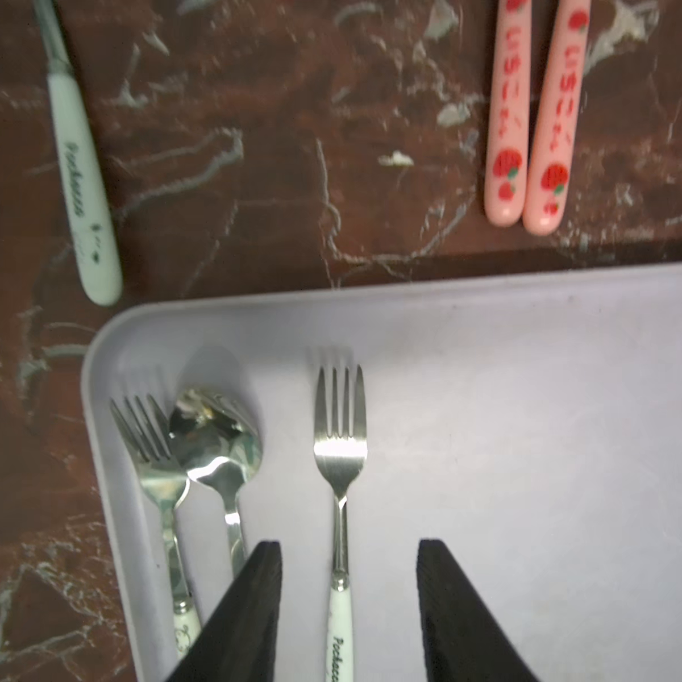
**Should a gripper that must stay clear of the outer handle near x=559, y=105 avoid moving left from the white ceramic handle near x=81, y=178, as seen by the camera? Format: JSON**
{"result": "no"}

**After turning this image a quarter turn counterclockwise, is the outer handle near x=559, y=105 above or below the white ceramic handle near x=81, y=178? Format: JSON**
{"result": "above"}

